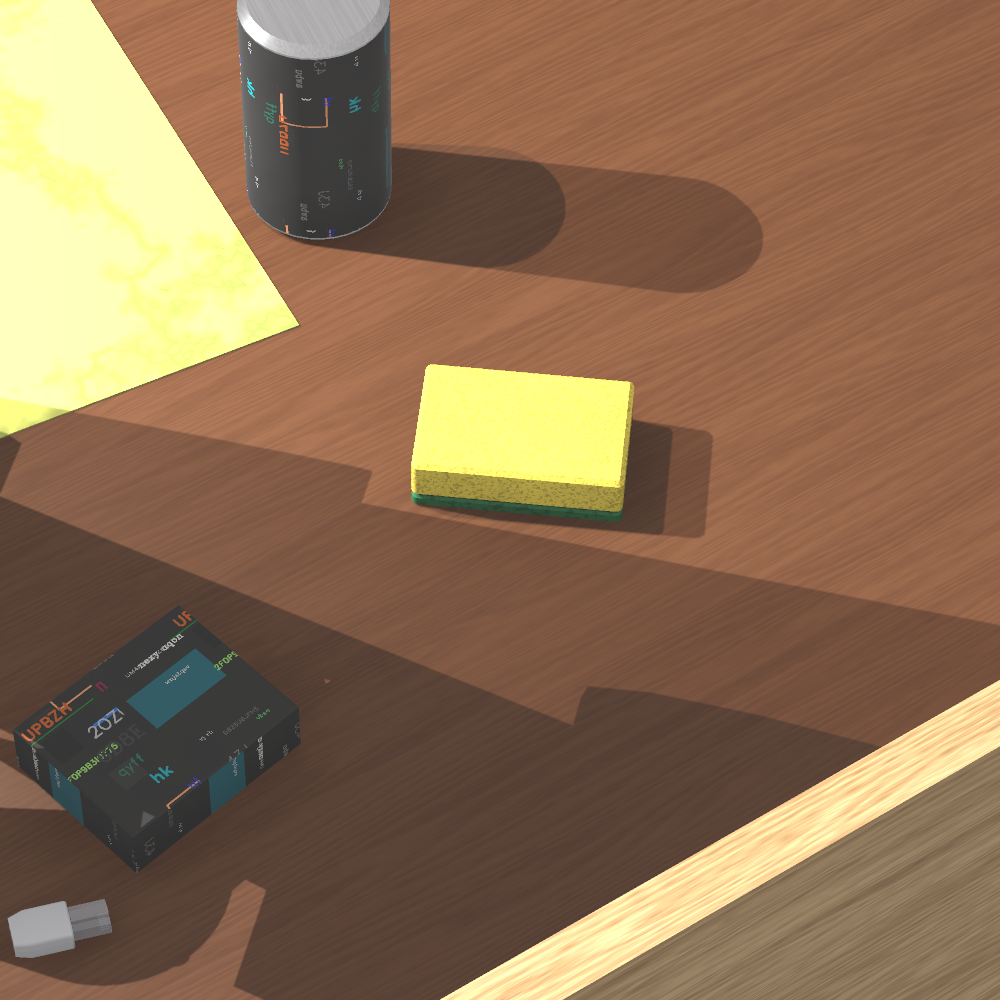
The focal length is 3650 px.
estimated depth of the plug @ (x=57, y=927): 1.41 m.
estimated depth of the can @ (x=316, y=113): 1.58 m.
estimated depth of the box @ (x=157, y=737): 1.44 m.
